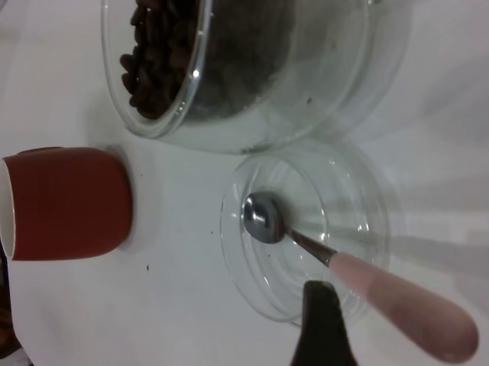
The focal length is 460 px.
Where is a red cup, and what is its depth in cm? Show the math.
Position in the image: (66, 200)
Opposite edges: (66, 148), (66, 258)
Span in the image = 258 - 148 = 110 px
Real span ~ 8.8 cm
Depth = focal length * real span / span in the image = 460 * 8.8 / 110 = 36.8 cm
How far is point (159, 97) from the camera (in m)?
0.165
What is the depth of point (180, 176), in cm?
31.0
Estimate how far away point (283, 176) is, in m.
0.224
